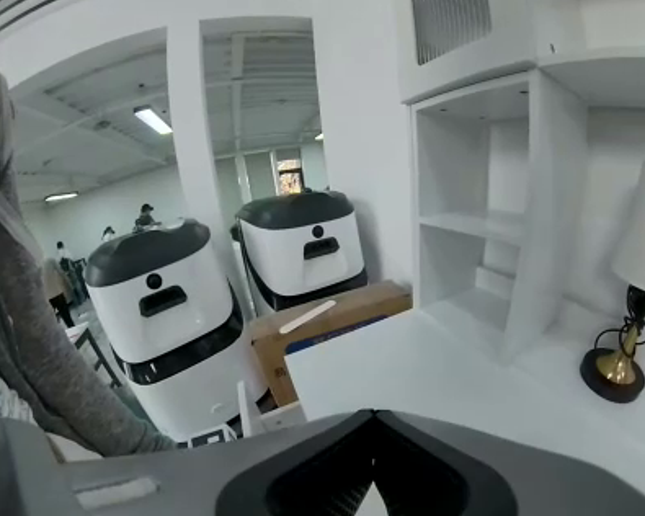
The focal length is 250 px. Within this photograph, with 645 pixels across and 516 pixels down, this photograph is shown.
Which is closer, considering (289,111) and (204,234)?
(204,234)

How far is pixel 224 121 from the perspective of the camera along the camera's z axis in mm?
4181

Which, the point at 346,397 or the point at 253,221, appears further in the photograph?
the point at 253,221

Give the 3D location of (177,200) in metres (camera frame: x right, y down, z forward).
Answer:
(-2.898, -1.180, 4.783)

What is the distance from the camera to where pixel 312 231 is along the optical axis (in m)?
1.068

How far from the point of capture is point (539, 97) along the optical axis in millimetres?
223

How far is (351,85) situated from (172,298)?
1255mm

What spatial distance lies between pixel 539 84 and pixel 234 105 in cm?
428.0

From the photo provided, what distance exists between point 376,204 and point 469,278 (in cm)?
67.5

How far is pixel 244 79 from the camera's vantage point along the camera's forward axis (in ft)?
8.636

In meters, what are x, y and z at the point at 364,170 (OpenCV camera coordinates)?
(0.205, -0.451, 1.238)

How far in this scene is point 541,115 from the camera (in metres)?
0.230

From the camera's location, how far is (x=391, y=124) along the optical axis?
3.075 ft

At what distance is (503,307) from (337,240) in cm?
75.5

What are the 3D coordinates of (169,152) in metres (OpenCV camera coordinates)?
(-3.050, -2.085, 4.572)

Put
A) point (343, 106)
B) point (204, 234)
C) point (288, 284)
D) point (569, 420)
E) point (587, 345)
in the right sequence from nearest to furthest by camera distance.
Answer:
1. point (569, 420)
2. point (587, 345)
3. point (204, 234)
4. point (288, 284)
5. point (343, 106)

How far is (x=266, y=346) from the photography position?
0.796 meters

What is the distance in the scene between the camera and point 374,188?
118.1 centimetres

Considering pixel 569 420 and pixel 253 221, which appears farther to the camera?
pixel 253 221

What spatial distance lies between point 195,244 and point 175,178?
490.5 centimetres

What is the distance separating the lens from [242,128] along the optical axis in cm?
457.7

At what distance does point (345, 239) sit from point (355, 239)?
66mm

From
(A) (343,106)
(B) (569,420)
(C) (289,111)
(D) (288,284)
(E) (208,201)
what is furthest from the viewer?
(C) (289,111)
